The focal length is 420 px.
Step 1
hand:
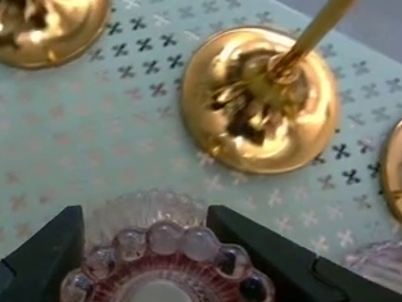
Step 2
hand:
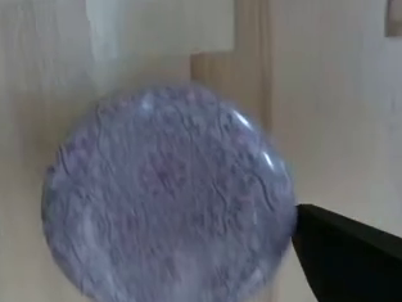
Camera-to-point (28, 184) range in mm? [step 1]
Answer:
161
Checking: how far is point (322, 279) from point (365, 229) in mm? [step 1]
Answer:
122
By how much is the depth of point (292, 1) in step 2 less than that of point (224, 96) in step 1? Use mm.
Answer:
45
